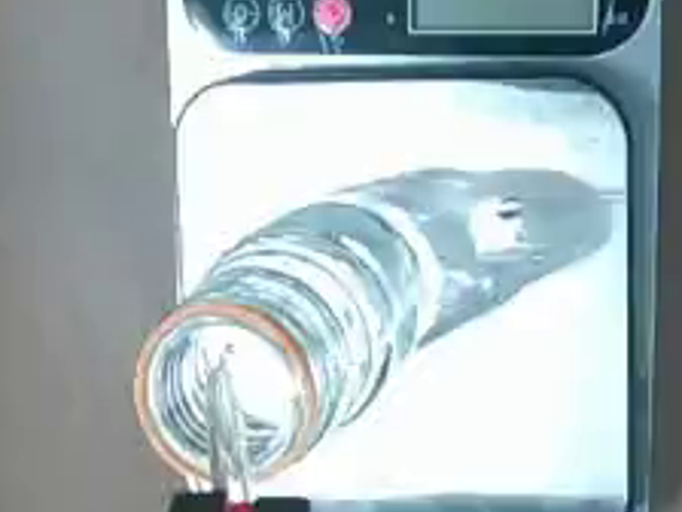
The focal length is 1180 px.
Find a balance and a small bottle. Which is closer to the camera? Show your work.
Balance: pixel (363, 28), depth ≈ 35.4 cm
Small bottle: pixel (290, 333), depth ≈ 25.7 cm
Comparison: 25.7 < 35.4
Closer: small bottle
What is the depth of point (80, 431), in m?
0.422
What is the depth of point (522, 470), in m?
0.347
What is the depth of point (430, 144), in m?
0.342
